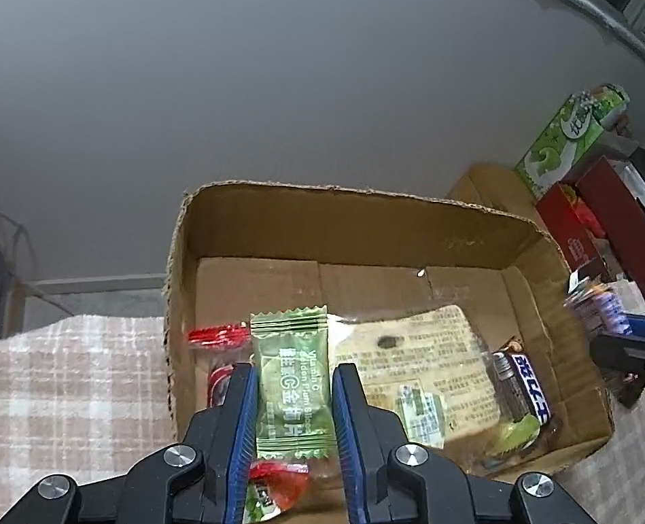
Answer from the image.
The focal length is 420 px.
Let me know whether the green candy packet at <291, 387> is farther from the camera than 0.08 m.
yes
point <228, 65> or the open cardboard box at <370, 207> nearer to camera
In the comparison between point <228, 65> and the open cardboard box at <370, 207>, the closer to the camera is the open cardboard box at <370, 207>.
How far back from the lens is point <96, 308>? (in m)
The depth of point <96, 308> is 0.900 m.
Let me know the depth of point <403, 14>. (in m)
Point <403, 14> has a depth from the camera of 0.518 m.
What's the z-distance of point <142, 187> from the camera? (in m)
From the viewpoint of this photo, point <142, 187> is 0.683 m away.
